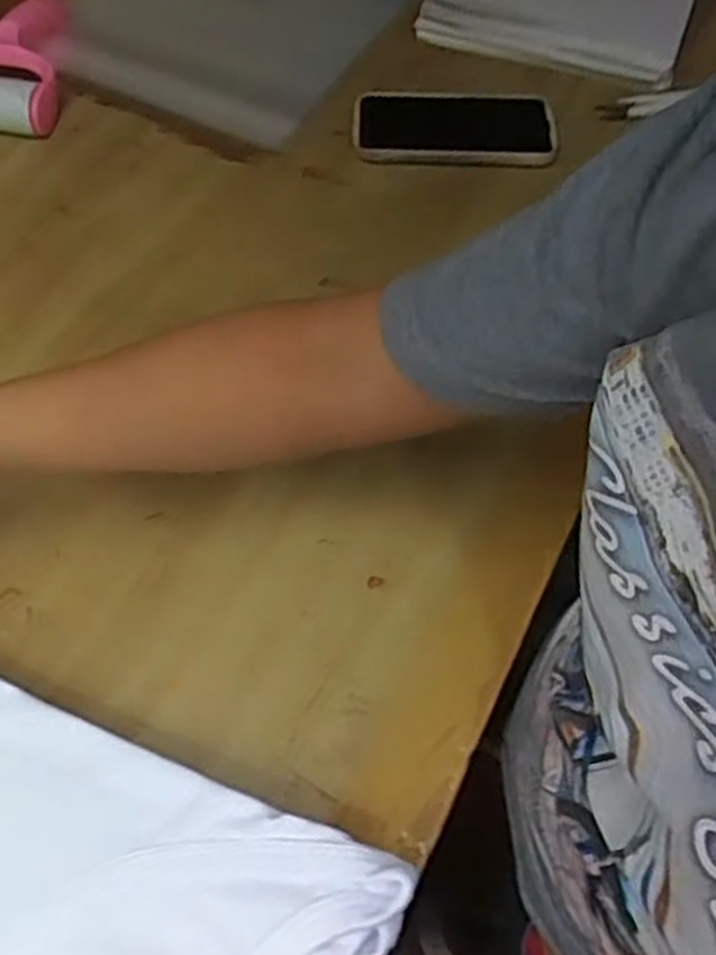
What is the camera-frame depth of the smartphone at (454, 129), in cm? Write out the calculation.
Opposite edges: (352, 127), (556, 131)
Actual size parallel to the image plane ~ 16.5 cm
Size in the image = sqrt((556 - 352)**2 + (131 - 127)**2) = 204 px
Focal length ~ 860 px
Distance from the camera = focal length * actual size / size in the image = 860 * 16.5 / 204 = 69.6 cm
